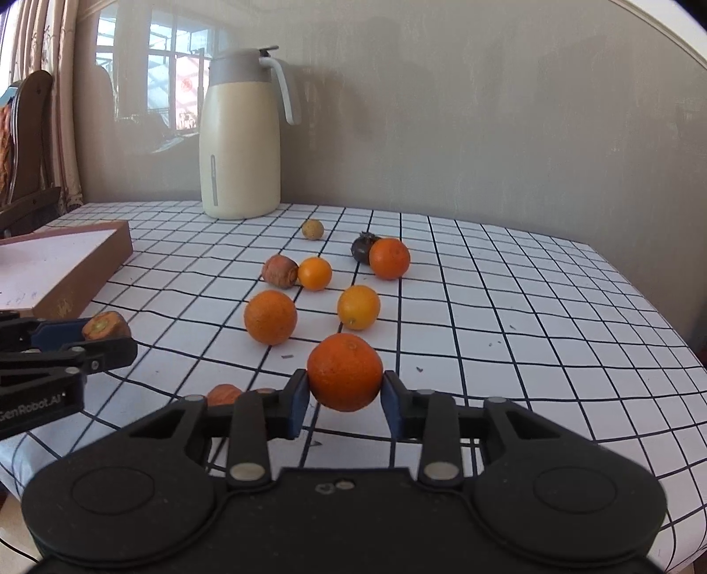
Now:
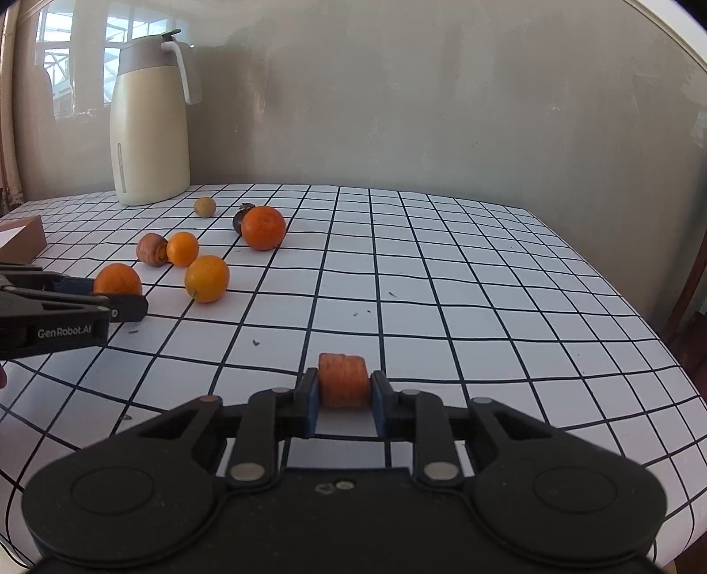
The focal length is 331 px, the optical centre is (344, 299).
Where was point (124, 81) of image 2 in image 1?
[218, 92]
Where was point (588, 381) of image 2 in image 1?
[657, 400]
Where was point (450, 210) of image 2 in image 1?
[530, 245]
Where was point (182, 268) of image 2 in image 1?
[314, 292]
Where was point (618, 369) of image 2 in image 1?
[676, 391]
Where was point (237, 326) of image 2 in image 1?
[395, 353]
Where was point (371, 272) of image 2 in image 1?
[489, 306]
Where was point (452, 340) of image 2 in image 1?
[564, 367]
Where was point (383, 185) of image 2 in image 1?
[465, 217]
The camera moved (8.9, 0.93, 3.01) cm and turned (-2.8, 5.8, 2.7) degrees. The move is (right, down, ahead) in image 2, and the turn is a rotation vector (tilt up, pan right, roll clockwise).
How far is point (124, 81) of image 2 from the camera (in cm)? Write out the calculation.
Match in image 1: (218, 92)
Lens distortion: too large to triangulate
Depth ≈ 33.0 cm
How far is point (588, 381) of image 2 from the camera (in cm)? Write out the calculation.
Match in image 1: (657, 400)
Lens distortion: too large to triangulate
Depth ≈ 18.3 cm
